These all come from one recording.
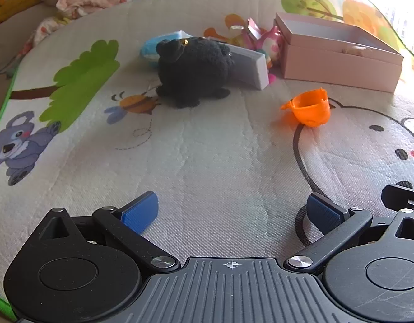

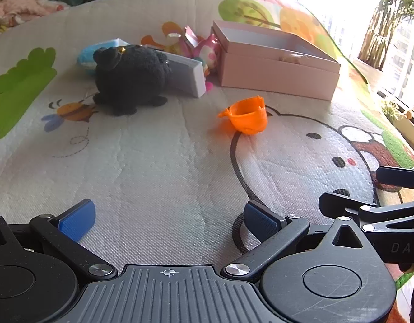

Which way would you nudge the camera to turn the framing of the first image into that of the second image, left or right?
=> right
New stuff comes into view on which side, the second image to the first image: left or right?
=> left
